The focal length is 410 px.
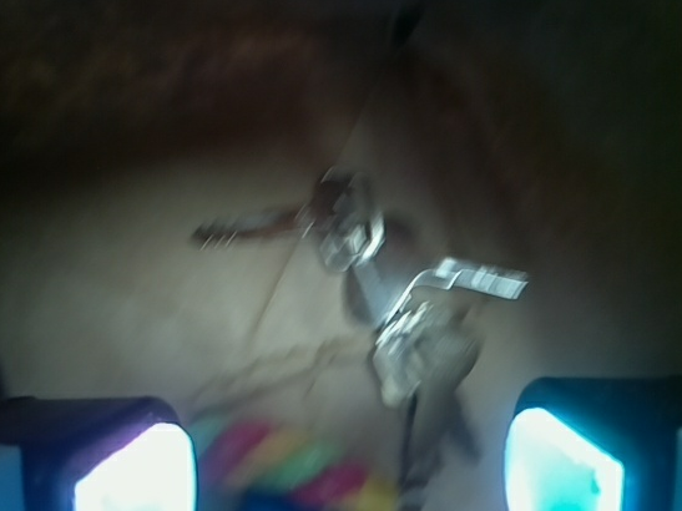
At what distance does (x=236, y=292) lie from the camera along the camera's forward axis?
0.119m

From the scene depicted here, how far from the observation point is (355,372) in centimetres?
12.2

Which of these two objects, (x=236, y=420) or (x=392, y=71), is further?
(x=392, y=71)

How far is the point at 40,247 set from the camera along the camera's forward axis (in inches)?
4.37

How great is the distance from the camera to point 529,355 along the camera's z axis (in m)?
0.130

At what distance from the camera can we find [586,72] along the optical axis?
0.090 meters

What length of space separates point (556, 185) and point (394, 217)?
0.047 meters

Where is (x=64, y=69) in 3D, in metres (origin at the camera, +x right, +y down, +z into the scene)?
(-0.075, -0.051, 0.106)

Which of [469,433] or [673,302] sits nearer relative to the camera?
[673,302]

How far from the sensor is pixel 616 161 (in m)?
0.097

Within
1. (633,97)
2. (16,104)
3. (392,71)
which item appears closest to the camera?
(633,97)

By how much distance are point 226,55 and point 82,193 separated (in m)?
0.059

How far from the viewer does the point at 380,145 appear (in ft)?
0.438

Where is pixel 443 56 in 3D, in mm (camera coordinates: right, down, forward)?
(29, -57, 120)

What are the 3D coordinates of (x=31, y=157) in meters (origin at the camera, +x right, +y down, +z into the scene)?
(-0.090, -0.029, 0.114)

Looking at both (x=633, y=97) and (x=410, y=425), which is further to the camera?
(x=410, y=425)

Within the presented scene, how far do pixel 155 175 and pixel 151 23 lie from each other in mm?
41

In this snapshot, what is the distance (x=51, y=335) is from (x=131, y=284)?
1.02 inches

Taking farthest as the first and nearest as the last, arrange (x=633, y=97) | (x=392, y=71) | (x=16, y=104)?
1. (x=392, y=71)
2. (x=16, y=104)
3. (x=633, y=97)

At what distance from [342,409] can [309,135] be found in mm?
85

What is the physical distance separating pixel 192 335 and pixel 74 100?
0.248 ft

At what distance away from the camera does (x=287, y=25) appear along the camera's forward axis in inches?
4.72

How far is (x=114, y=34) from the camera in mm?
105
